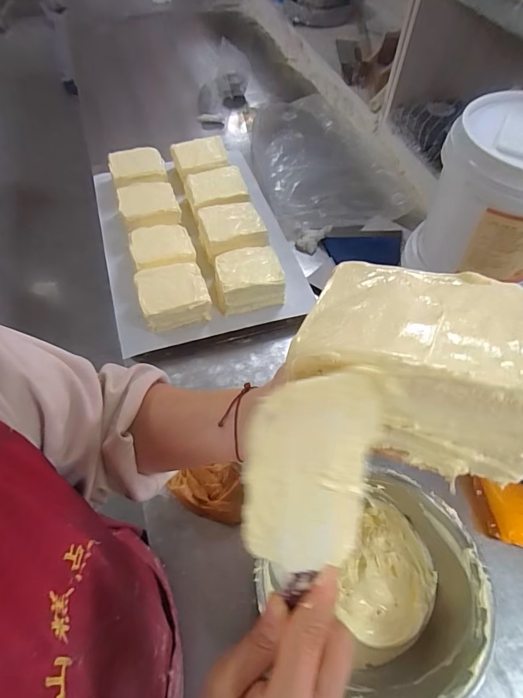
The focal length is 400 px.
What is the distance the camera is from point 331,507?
212 millimetres

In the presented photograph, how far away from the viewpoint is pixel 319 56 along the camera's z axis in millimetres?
1351

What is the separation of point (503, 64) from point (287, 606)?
112.8 cm

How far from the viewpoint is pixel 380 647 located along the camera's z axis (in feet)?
1.606

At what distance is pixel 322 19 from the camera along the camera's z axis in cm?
139.9

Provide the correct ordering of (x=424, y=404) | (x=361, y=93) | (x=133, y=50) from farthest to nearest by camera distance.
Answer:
(x=133, y=50) → (x=361, y=93) → (x=424, y=404)

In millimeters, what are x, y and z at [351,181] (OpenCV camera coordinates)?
(225, -422, 1057)

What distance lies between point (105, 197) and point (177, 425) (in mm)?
851

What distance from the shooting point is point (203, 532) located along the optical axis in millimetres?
587

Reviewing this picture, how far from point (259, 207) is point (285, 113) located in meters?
0.466

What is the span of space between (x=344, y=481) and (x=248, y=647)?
4.39 inches

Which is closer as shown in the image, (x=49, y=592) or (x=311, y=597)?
(x=311, y=597)

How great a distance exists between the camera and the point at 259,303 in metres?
0.785

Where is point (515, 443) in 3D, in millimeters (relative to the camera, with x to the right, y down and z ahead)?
(119, 45, 196)

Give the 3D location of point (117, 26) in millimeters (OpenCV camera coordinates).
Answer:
(-526, -1166, 1492)

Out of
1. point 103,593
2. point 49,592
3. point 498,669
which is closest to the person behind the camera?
point 49,592

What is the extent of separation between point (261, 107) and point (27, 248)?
51.65 inches

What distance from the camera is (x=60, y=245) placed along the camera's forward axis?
191.1 centimetres

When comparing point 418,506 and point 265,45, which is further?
point 265,45

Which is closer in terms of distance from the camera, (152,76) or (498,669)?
(498,669)

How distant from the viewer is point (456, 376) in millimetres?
191

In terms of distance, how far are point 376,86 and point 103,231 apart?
86.4cm

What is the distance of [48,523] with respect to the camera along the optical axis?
27.8 centimetres
